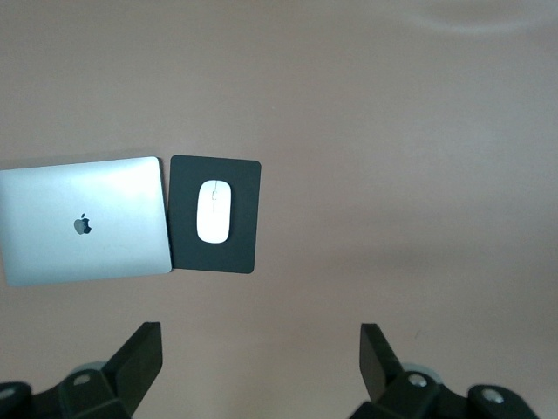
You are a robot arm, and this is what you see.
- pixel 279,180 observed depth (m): 0.617
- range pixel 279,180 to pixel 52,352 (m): 0.537
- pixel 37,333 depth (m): 0.630
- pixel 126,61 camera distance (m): 0.591
